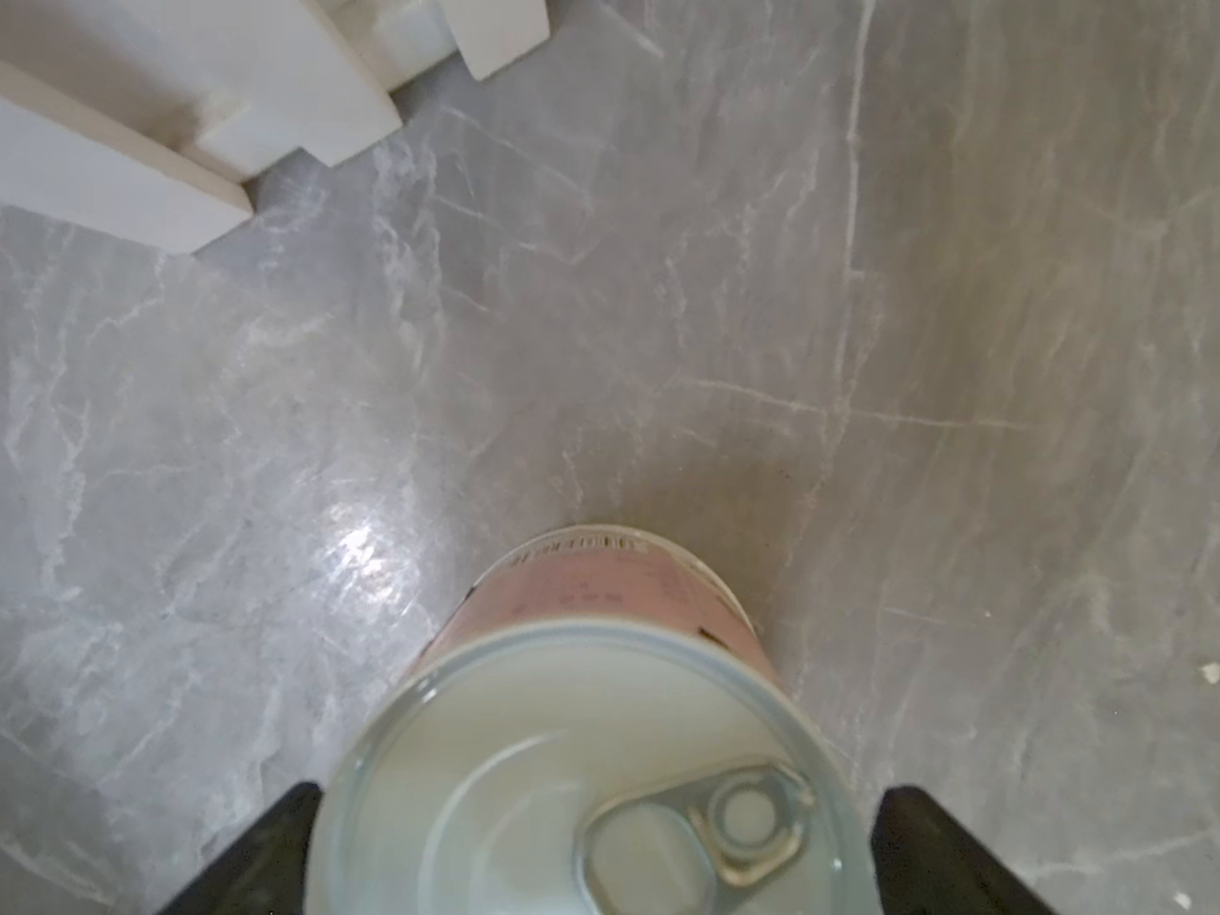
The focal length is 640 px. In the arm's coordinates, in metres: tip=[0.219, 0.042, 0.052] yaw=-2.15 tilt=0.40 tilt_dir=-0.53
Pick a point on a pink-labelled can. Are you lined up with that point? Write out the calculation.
Pink-labelled can: at (598, 854)
Where the gripper would land: (596, 821)
Gap right in the image ~ 0.001 m
Gap up in the image ~ 0.003 m
Image right, in the arm's axes = (cos(yaw), sin(yaw)) = (cos(-2.15), sin(-2.15)) = (-0.547, -0.837)
Image up, in the arm's axes = (-sin(yaw), cos(yaw)) = (0.837, -0.547)
Move = gap right * image right + gap up * image up = 0.001 * (-0.547, -0.837) + 0.003 * (0.837, -0.547) = (0.002, -0.002) m
Target = tip + move = (0.219, 0.042) + (0.002, -0.002) = (0.221, 0.040) m
Length of the move = sqrt(0.002**2 + (-0.002)**2) = 0.003 m
Lined up (within 0.02 m)? 0.003 < 0.02, so yes
